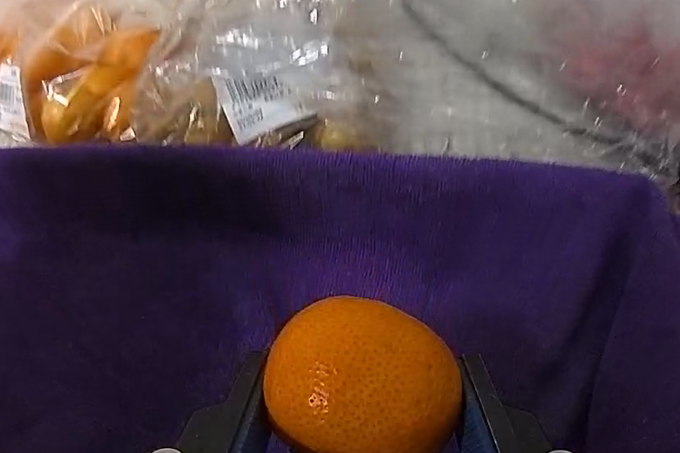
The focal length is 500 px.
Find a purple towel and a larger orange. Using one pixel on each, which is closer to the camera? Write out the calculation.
Purple towel: pixel (102, 300), depth ~ 16.6 cm
Larger orange: pixel (361, 384), depth ~ 9.0 cm
Depths: 9.0 < 16.6
Closer to the camera: larger orange
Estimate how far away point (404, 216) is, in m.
0.156
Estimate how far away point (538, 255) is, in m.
0.147
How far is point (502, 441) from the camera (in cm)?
8.0
